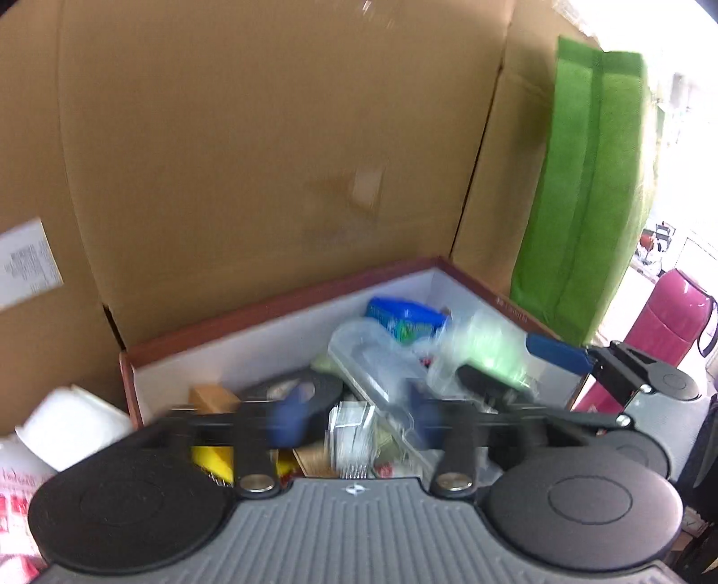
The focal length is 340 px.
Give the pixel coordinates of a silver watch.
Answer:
[352, 439]

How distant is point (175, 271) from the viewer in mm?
174

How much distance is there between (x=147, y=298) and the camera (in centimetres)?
17.1

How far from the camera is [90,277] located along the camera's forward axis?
0.458ft

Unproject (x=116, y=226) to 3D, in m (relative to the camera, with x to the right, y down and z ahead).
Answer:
(-0.122, -0.041, 0.136)

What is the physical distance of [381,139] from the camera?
0.686 feet

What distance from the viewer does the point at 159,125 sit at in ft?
0.401

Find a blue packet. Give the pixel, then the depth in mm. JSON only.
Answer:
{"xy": [406, 317], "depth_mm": 247}

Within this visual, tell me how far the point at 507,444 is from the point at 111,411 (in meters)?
0.190

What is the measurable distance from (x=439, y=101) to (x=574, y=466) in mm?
248

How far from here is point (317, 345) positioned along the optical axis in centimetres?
26.2

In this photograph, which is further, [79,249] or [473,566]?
[79,249]

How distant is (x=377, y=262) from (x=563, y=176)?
202mm

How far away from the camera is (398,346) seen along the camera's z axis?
9.03 inches

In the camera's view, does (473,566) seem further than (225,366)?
No

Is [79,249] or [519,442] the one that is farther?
[79,249]

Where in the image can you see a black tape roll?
(304, 388)

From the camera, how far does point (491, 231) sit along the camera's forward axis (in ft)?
1.197

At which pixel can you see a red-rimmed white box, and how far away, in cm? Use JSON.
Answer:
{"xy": [279, 302], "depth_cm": 22.7}

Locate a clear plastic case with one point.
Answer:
[377,359]

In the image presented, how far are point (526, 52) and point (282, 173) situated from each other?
276mm

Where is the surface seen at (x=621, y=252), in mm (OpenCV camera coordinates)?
(260, -52, 247)
